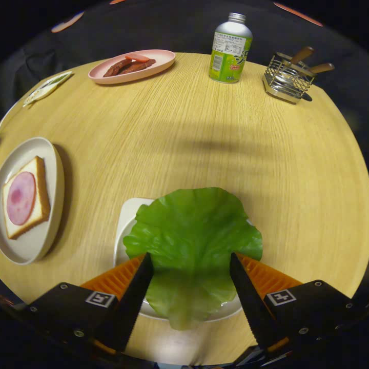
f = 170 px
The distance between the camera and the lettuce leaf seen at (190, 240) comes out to 5 inches.
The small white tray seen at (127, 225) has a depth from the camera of 6 inches.
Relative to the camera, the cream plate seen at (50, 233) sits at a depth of 5 inches.
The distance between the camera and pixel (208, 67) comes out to 11 inches.
